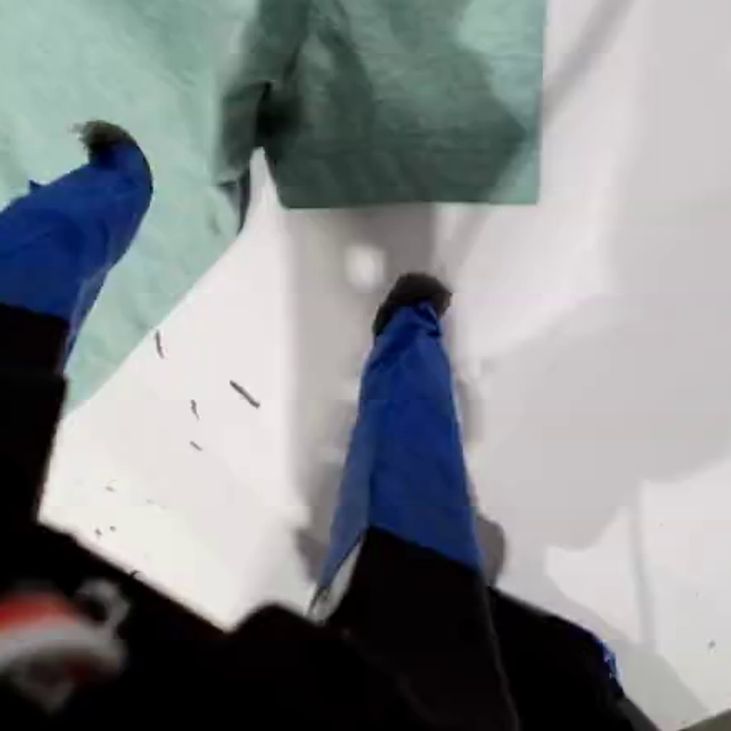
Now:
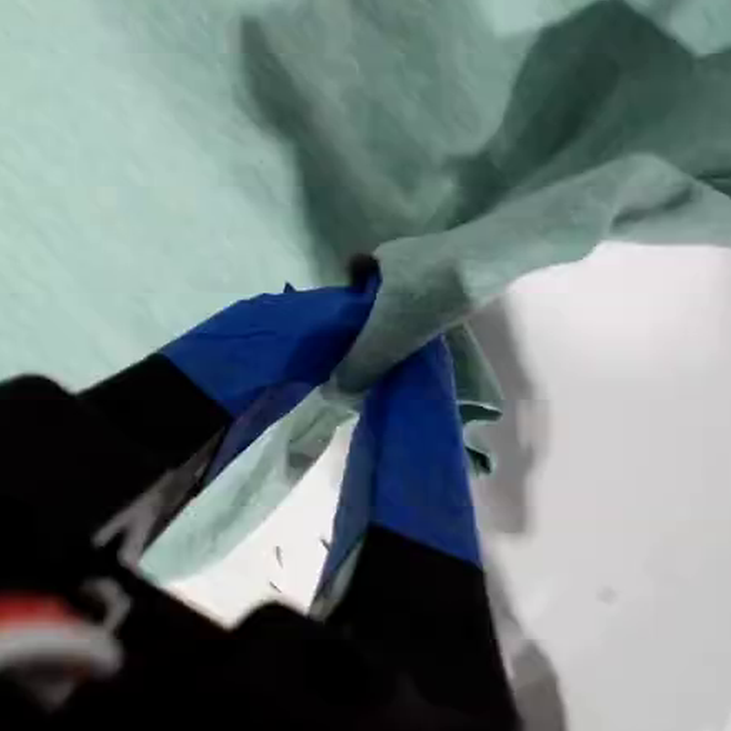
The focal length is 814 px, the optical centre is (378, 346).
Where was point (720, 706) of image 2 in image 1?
[608, 450]
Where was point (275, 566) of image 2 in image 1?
[161, 403]
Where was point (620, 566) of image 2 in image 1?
[473, 311]
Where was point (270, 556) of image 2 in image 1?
[154, 393]
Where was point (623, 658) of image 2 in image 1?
[504, 419]
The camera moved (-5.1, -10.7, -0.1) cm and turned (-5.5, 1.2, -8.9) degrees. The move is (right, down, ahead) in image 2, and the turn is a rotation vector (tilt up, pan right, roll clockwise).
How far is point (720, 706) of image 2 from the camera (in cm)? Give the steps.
In image 1: (608, 450)
Lens distortion: small
With the camera's turn undone = (608, 450) rotated by (5.5, -1.2, 8.9) degrees = (575, 404)
Shift in y = 404 - 706 = -302 px
Pixels from centre = 404 - 346 = 58 px
Depth = (focal length · move down - pixels from centre · move ahead) / shift = (814 · (-10.7) - 58 · (-0.1)) / (-302) = (-8709.8 - (-5.8)) / (-302) = -8704 / (-302) = 28.8 cm
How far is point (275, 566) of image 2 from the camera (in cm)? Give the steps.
In image 1: (161, 403)
Lens distortion: small
With the camera's turn undone = (161, 403) rotated by (5.5, -1.2, 8.9) degrees = (143, 289)
Shift in y = 289 - 566 = -277 px
Pixels from centre = 289 - 346 = -57 px
Depth = (focal length · move down - pixels from centre · move ahead) / shift = (814 · (-10.7) - (-57) · (-0.1)) / (-277) = (-8709.8 - 5.7) / (-277) = -8715.5 / (-277) = 31.5 cm
